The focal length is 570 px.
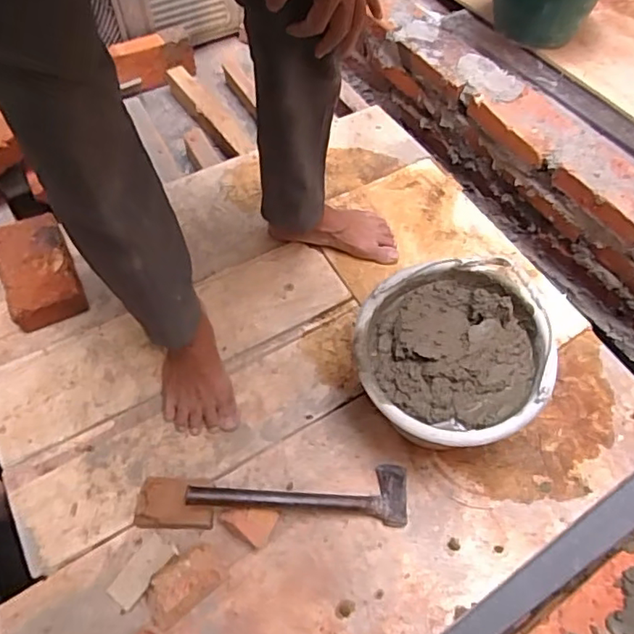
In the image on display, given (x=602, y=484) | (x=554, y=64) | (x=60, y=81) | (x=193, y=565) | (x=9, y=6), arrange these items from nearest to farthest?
(x=9, y=6) < (x=60, y=81) < (x=193, y=565) < (x=602, y=484) < (x=554, y=64)

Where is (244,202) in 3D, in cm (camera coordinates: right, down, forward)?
(-13.3, -21.2, 105.2)

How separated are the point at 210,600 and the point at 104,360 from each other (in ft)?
1.229

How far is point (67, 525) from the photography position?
76.0 centimetres

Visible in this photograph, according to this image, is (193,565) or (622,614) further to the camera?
(193,565)

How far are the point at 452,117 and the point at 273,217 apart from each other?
0.427 meters

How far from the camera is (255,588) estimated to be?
72.2 centimetres

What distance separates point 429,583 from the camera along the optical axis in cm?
72.0

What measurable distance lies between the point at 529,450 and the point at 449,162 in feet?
2.006

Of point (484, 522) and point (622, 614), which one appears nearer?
point (622, 614)

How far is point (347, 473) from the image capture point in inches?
30.95

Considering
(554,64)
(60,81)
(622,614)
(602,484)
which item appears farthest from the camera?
(554,64)

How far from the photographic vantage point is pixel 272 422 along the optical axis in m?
0.834

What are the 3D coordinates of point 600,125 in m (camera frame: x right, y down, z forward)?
(0.513, -0.345, 0.983)

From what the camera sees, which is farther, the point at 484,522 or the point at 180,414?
the point at 180,414

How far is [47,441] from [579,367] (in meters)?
0.775

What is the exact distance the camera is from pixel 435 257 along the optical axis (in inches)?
37.96

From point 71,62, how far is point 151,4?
871 millimetres

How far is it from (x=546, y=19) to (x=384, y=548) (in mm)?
938

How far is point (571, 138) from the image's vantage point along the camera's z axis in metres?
0.910

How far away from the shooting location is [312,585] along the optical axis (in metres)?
0.721

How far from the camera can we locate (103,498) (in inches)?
30.75

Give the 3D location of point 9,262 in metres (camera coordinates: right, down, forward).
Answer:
(-0.482, -0.088, 0.932)
